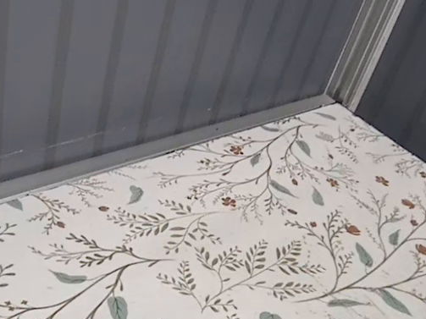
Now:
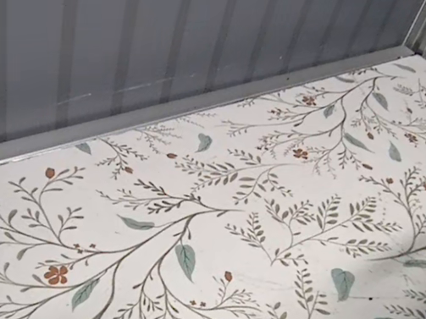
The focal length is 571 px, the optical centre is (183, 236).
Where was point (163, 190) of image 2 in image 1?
[95, 243]
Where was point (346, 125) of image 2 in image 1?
[272, 172]
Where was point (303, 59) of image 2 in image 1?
[231, 110]
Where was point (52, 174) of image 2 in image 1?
out of view
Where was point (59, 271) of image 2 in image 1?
out of view
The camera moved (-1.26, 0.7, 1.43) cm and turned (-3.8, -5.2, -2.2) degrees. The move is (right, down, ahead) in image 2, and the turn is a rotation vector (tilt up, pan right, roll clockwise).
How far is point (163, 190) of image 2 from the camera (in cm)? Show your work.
Match in image 1: (95, 243)
Lens distortion: small
Without the rotation = (95, 243) rotated by (3.8, 5.2, 2.2) degrees = (148, 203)
Parallax in x = 148 - 163 = -15 px
Pixels from centre = 148 - 183 = -35 px
Depth = (focal length × move right - pixels from centre × move ahead) / parallax = (571 × (-1.26) - (-35) × 1.43) / (-15) = (-719.46 - (-50.05)) / (-15) = -669.41 / (-15) = 44.6 cm
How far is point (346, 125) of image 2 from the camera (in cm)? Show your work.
Match in image 1: (272, 172)
Lens distortion: small, but non-square pixels can throw off triangulation
Depth ≈ 57.3 cm
